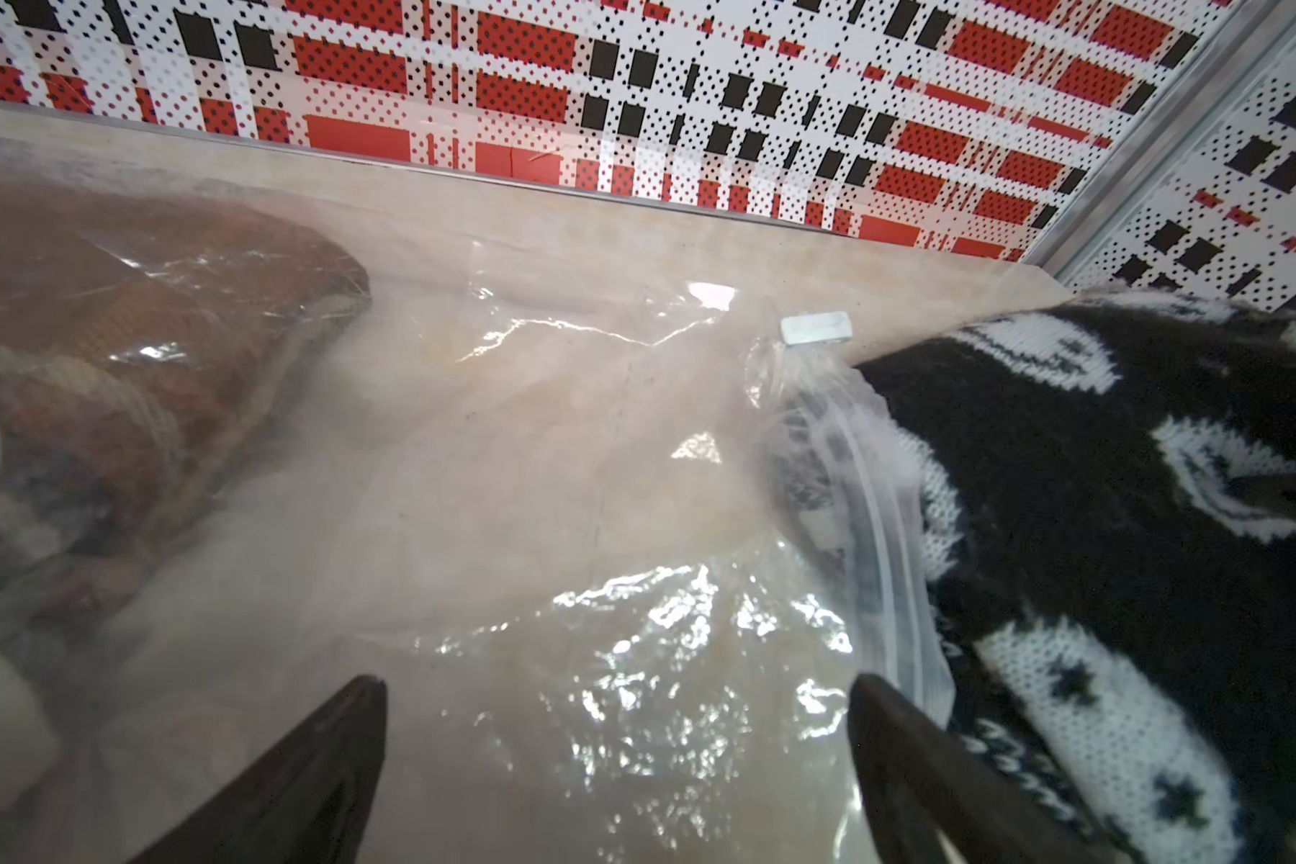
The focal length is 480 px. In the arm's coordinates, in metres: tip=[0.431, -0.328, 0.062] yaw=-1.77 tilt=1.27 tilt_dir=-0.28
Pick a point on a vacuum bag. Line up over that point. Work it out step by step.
Vacuum bag: pixel (549, 463)
Where the gripper would land: (565, 767)
Gap right in the image ≈ -0.012 m
Gap up in the image ≈ 0.096 m
Image right, in the arm's axes = (cos(yaw), sin(yaw)) = (cos(-1.77), sin(-1.77)) = (-0.198, -0.980)
Image up, in the arm's axes = (-sin(yaw), cos(yaw)) = (0.980, -0.198)
Move = gap right × image right + gap up × image up = -0.012 × (-0.198, -0.980) + 0.096 × (0.980, -0.198) = (0.096, -0.007) m
Target = tip + move = (0.431, -0.328) + (0.096, -0.007) = (0.527, -0.335) m
Length of the move = √(0.096² + (-0.007)²) = 0.096 m
Lined up already (within 0.02 m)? 0.096 ≥ 0.02, so no
